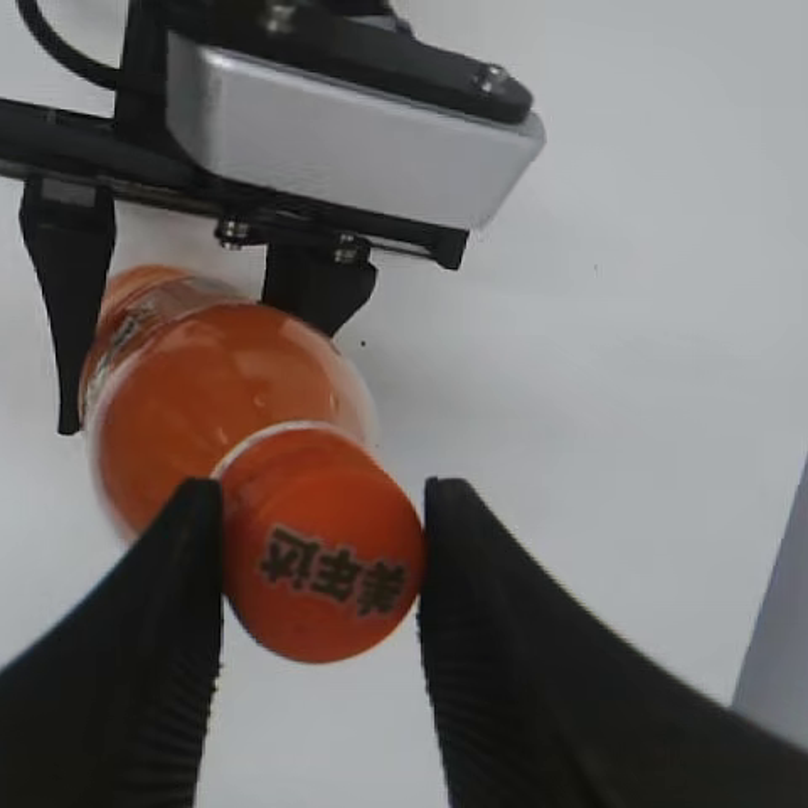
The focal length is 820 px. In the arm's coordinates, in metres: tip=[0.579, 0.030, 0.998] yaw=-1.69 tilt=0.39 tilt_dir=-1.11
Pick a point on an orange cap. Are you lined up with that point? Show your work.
Orange cap: pixel (322, 571)
Going straight down, the gripper lands at: (326, 546)
Gap right in the picture ≈ -0.003 m
Gap up in the picture ≈ 0.000 m
Picture right, in the arm's axes = (cos(yaw), sin(yaw)) = (cos(-1.69), sin(-1.69)) = (-0.119, -0.993)
Picture up, in the arm's axes = (-sin(yaw), cos(yaw)) = (0.993, -0.119)
Move = gap right × picture right + gap up × picture up = -0.003 × (-0.119, -0.993) + 0.000 × (0.993, -0.119) = (0.000, 0.003) m
Target = tip + move = (0.579, 0.030) + (0.000, 0.003) = (0.579, 0.033) m
Distance to move = √(0.000² + 0.003²) = 0.003 m
Lined up (within 0.02 m)? 0.003 < 0.02, so yes
